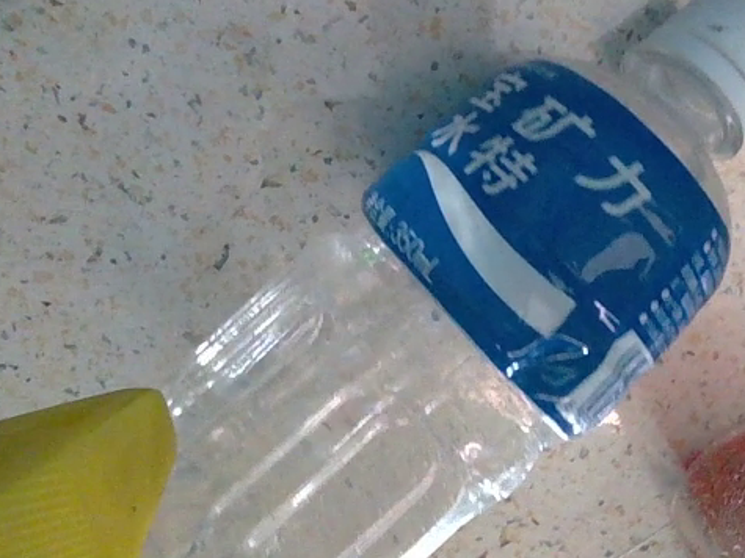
(1) How far is the blue-labelled bottle from me, looking through this camera?
Options: 3cm | 21cm | 5cm | 11cm
Solution: 11cm
(2) Which way is the blue-labelled bottle from the fingertips, left or right, and how far?
Solution: Right 1cm
